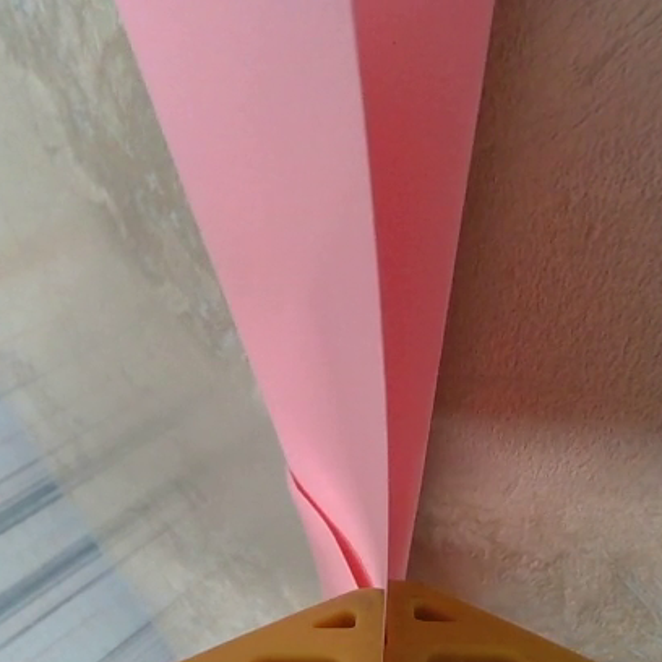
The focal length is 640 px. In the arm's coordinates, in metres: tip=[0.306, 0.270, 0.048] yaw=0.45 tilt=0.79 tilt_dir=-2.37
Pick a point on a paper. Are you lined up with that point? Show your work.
Paper: pixel (317, 116)
Going straight down, the gripper lands at: (530, 479)
Gap right in the image ≈ -0.041 m
Gap up in the image ≈ 0.056 m
Image right, in the arm's axes = (cos(yaw), sin(yaw)) = (cos(0.45), sin(0.45)) = (0.900, 0.435)
Image up, in the arm's axes = (-sin(yaw), cos(yaw)) = (-0.435, 0.900)
Move = gap right × image right + gap up × image up = -0.041 × (0.900, 0.435) + 0.056 × (-0.435, 0.900) = (-0.061, 0.033) m
Target = tip + move = (0.306, 0.270) + (-0.061, 0.033) = (0.245, 0.303) m
Length of the move = √((-0.061)² + 0.033²) = 0.069 m
Lined up (within 0.02 m)? 0.069 ≥ 0.02, so no
